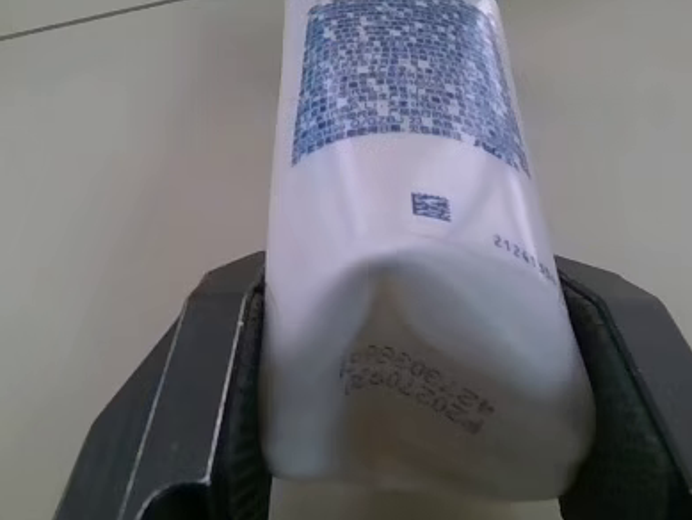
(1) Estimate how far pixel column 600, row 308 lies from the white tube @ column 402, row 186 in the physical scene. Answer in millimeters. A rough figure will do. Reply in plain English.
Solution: That's roughly 24 millimetres.
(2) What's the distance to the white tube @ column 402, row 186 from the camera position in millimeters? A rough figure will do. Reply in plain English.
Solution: The camera is 74 millimetres from the white tube @ column 402, row 186.
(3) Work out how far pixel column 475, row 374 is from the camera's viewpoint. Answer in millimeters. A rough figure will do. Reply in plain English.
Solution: The depth is 68 millimetres.
